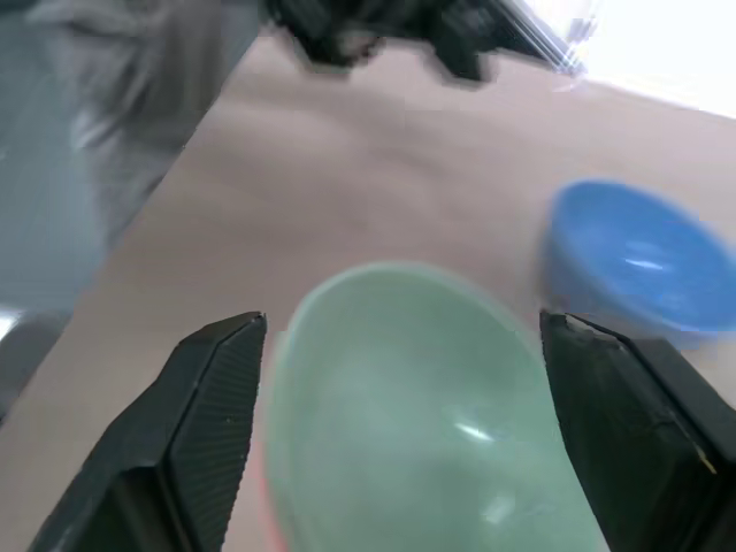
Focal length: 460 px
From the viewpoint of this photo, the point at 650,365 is 6.7 cm away.
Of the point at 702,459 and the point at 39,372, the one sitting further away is the point at 39,372.
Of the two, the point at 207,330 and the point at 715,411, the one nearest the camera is the point at 715,411.
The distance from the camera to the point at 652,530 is 6.3 cm.
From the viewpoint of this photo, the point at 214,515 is 6.8 cm away.
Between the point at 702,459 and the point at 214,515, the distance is 6.8 cm.
